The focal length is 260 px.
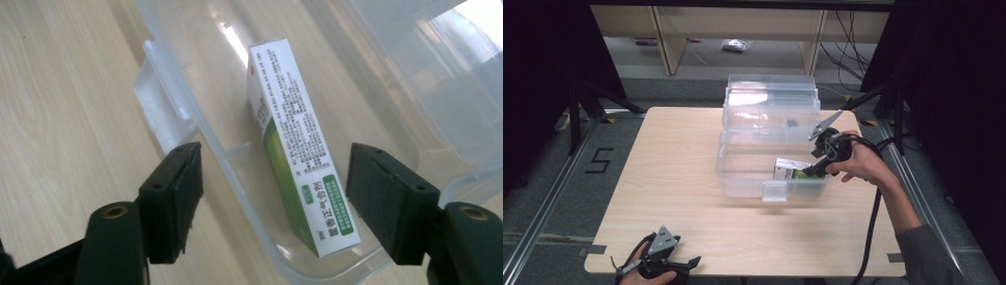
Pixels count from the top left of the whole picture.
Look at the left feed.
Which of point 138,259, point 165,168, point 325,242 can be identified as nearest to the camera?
point 138,259

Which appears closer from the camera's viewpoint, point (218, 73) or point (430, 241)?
point (430, 241)

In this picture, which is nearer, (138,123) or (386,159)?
(386,159)

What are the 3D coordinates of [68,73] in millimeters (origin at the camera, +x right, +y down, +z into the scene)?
(-192, -73, 268)

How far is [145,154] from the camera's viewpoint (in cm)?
25.3

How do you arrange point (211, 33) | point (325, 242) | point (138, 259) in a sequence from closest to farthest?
1. point (138, 259)
2. point (325, 242)
3. point (211, 33)

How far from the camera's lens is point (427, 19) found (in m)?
0.294

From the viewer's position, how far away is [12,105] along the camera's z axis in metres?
0.259

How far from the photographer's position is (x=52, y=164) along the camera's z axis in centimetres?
24.9

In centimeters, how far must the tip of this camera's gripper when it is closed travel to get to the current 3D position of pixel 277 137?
5.3

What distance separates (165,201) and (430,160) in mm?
285

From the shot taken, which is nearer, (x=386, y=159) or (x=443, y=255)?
(x=443, y=255)

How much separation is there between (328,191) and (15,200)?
282 millimetres

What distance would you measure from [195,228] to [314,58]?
214mm

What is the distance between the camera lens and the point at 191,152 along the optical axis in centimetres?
9.2

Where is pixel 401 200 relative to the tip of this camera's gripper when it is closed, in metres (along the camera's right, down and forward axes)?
(0.033, 0.009, -0.042)

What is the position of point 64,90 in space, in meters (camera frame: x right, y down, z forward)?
(-0.192, -0.053, 0.264)

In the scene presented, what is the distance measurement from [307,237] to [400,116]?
0.187 metres

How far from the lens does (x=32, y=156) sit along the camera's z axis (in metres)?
0.250

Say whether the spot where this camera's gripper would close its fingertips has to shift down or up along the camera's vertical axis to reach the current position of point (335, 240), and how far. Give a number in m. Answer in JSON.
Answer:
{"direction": "down", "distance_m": 0.050}

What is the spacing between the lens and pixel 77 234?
9.30 inches

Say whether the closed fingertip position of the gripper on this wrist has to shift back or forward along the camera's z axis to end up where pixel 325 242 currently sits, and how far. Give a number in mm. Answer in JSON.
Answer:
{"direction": "forward", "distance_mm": 35}

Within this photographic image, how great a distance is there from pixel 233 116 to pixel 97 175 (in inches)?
5.66

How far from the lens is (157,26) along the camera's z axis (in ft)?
0.924

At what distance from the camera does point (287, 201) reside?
18.7cm

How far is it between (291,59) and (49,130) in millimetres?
247

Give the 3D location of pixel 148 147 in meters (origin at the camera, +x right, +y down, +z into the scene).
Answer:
(-0.102, 0.006, 0.255)
